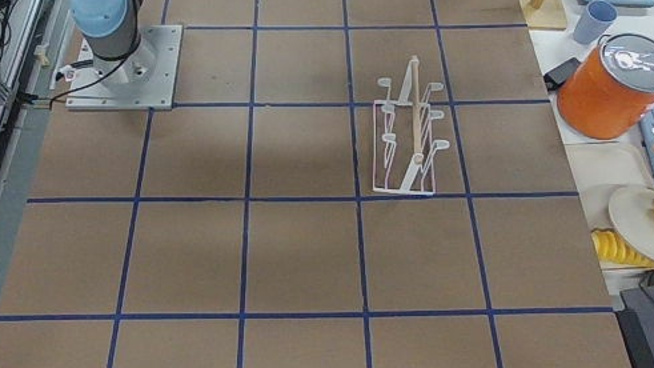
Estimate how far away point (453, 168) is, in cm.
109.1
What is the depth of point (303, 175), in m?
1.089
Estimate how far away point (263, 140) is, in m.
1.130
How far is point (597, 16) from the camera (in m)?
1.305
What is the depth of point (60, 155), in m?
1.114
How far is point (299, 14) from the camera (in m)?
1.320
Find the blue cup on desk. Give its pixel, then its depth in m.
(597, 18), 1.302 m
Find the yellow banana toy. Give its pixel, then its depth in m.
(610, 246), 1.042 m
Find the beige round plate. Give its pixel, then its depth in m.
(632, 214), 1.087 m
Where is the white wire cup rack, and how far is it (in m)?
(402, 143), 1.118 m
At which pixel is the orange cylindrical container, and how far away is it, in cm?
(625, 75), 105.7 cm
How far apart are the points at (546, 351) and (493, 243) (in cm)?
21.1
